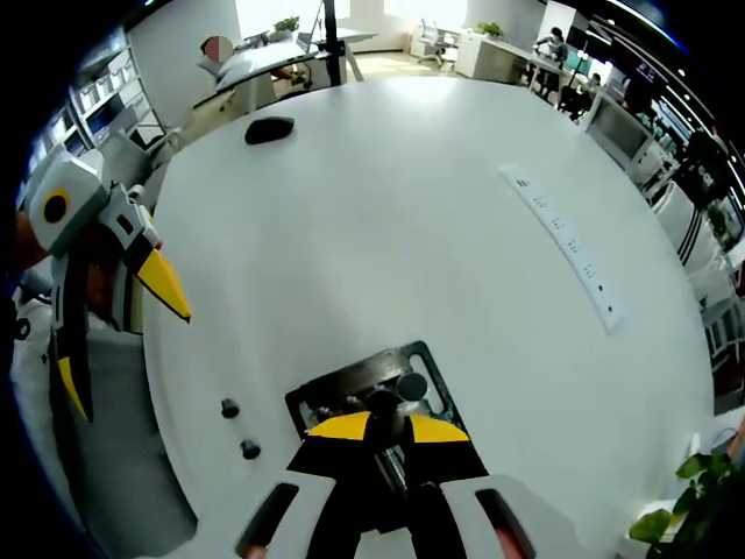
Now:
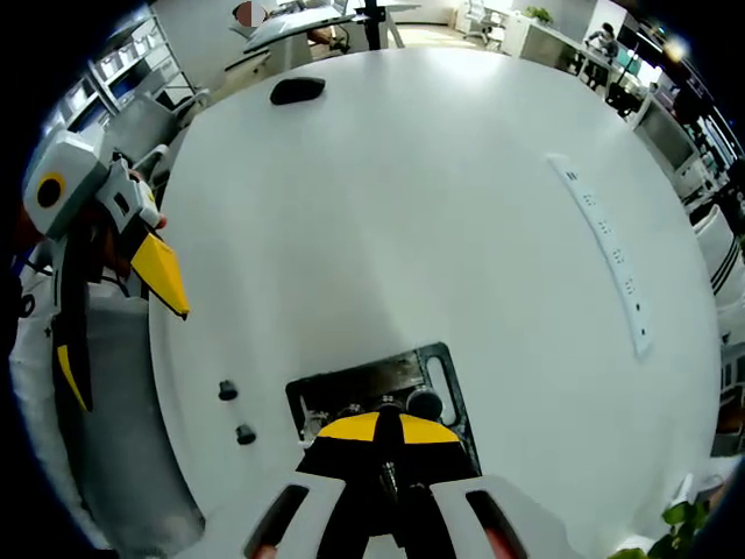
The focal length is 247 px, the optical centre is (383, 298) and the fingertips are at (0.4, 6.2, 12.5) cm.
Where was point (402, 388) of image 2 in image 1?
[390, 378]
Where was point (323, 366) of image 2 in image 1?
[314, 372]
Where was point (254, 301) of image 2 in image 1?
[244, 322]
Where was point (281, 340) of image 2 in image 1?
[274, 355]
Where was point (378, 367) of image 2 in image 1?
[366, 362]
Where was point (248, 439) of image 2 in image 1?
[253, 453]
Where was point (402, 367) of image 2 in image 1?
[387, 359]
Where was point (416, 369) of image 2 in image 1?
[399, 360]
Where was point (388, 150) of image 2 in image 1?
[354, 180]
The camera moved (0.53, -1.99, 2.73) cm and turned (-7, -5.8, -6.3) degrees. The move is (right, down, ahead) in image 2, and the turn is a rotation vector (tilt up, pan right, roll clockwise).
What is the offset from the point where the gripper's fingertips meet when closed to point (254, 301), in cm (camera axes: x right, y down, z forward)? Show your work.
Same point in image 1: (244, 322)
Lens distortion: too large to triangulate
Estimated depth ~ 20.9 cm
Right of the camera ~ -12.1 cm
Down from the camera ~ 0.3 cm
Offset = (right, down, depth) - fingertips = (-12.1, 0.3, 20.9) - (0.4, 6.2, 12.5) = (-12.5, -5.9, 8.4) cm
Is that point where the fingertips would close? no
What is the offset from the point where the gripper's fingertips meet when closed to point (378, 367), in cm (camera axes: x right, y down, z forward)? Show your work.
Same point in image 1: (366, 362)
Lens distortion: small
With the camera's turn undone = (366, 362) rotated by (7, 5.8, 6.3) degrees = (386, 330)
Shift in y = 330 - 367 = -37 px
Pixels from centre = 330 - 298 = 32 px
Depth = (focal length * move down - pixels from centre * move ahead) / shift = (247 * (-1.99) - 32 * 2.73) / (-37) = (-491.53 - 87.36) / (-37) = -578.89 / (-37) = 15.6 cm
Right of the camera = (x - centre x) * depth / focal length = (378 - 383) * 15.6 / 247 = -0.3 cm
Down from the camera = (y - centre y) * depth / focal length = (367 - 298) * 15.6 / 247 = 4.4 cm
Offset = (right, down, depth) - fingertips = (-0.3, 4.4, 15.6) - (0.4, 6.2, 12.5) = (-0.7, -1.8, 3.1) cm
Is that point where the fingertips would close? no
